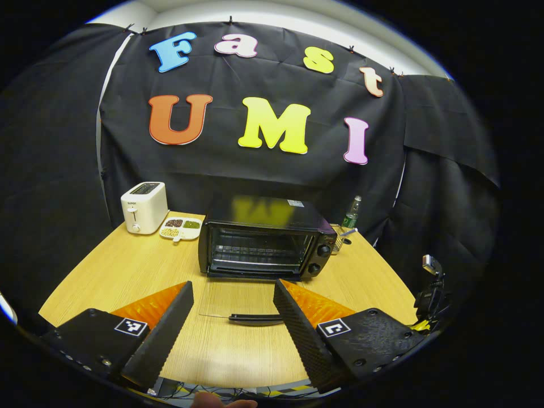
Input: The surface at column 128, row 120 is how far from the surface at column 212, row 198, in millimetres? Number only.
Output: 594
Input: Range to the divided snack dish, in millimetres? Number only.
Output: 567
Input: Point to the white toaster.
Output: column 144, row 207
